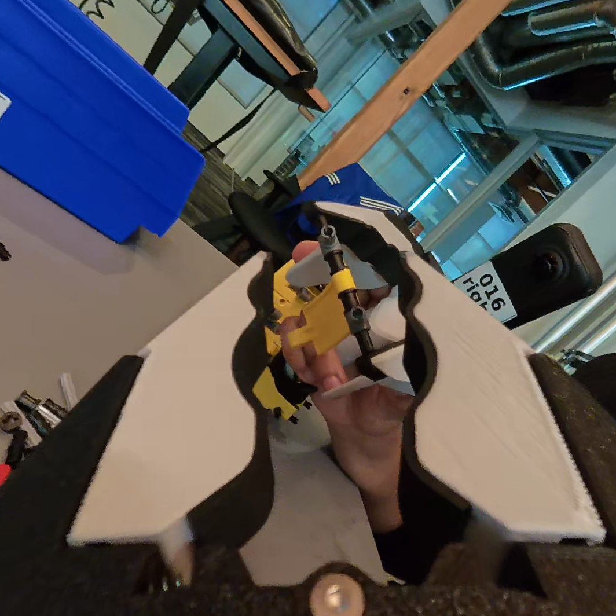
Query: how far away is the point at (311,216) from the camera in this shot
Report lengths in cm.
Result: 17.8 cm
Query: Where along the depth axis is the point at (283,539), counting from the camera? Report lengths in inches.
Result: 10.5 in
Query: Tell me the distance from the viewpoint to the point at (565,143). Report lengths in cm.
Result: 344.6 cm
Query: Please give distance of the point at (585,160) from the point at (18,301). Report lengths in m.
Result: 4.550 m
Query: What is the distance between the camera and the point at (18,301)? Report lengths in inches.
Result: 10.1 in
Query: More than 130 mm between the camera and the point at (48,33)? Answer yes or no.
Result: Yes
